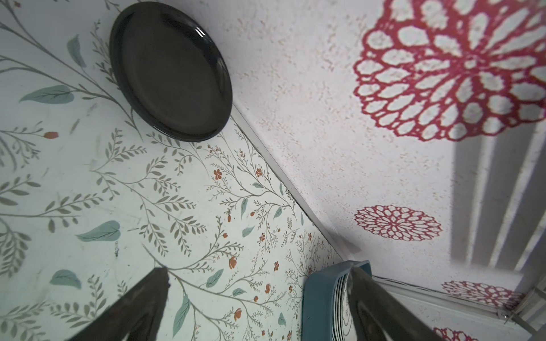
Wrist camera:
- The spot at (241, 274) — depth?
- approximately 301 mm
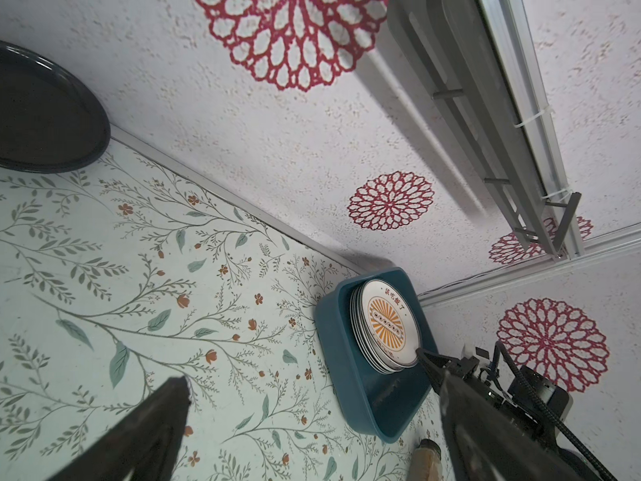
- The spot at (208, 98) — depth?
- approximately 361 mm
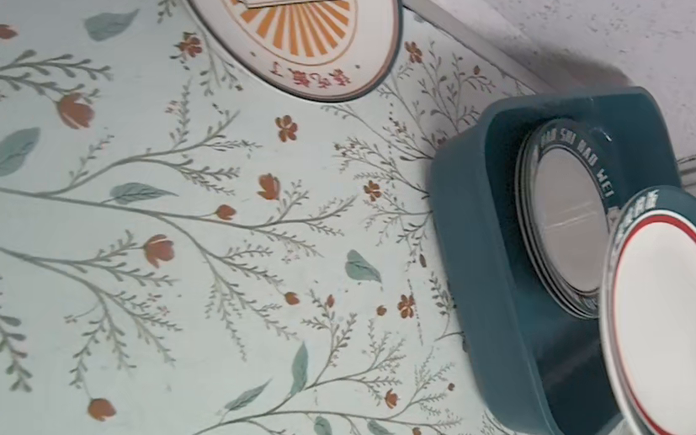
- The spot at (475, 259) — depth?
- approximately 391 mm
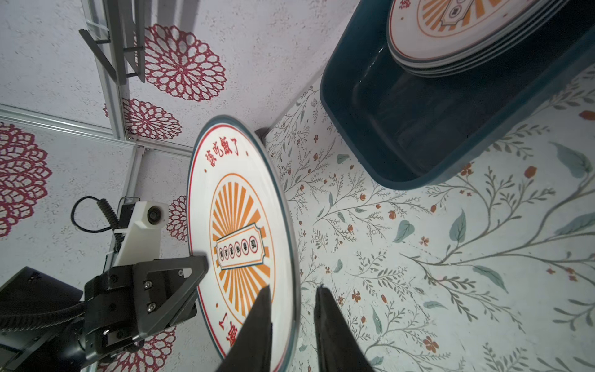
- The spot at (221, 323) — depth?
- approximately 185 mm
